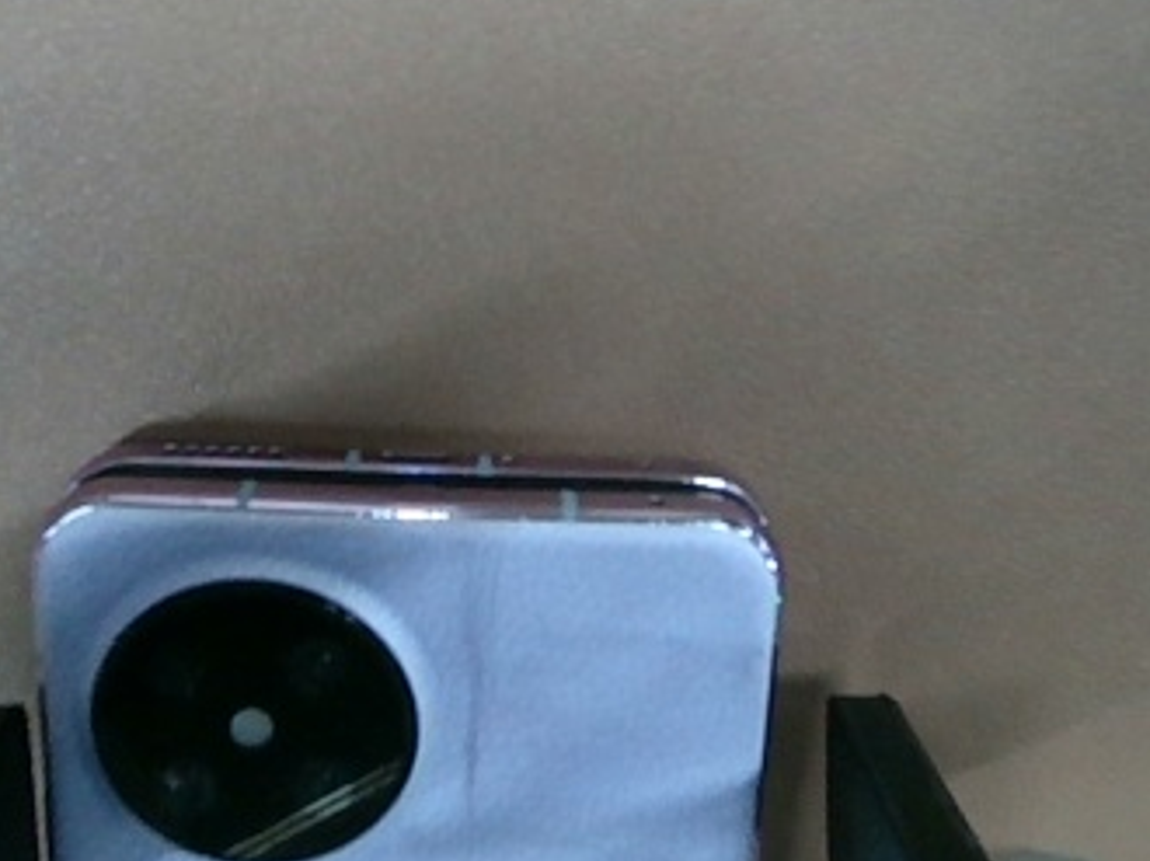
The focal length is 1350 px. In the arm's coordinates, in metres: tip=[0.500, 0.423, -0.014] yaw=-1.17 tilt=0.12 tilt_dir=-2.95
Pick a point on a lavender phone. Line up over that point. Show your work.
Lavender phone: pixel (447, 730)
Spot straight below the gripper: (431, 723)
Error right in the picture: about 0.005 m
Error up in the picture: about 0.020 m
Picture right, in the arm's axes = (cos(yaw), sin(yaw)) = (cos(-1.17), sin(-1.17)) = (0.390, -0.921)
Picture up, in the arm's axes = (-sin(yaw), cos(yaw)) = (0.921, 0.390)
Move = error right * picture right + error up * picture up = 0.005 * (0.390, -0.921) + 0.020 * (0.921, 0.390) = (0.020, 0.003) m
Target = tip + move = (0.500, 0.423) + (0.020, 0.003) = (0.520, 0.426) m
Length of the move = sqrt(0.020^2 + 0.003^2) = 0.02022 m
Lined up before the move (within 0.02 m)? 0.02022 >= 0.02, so no
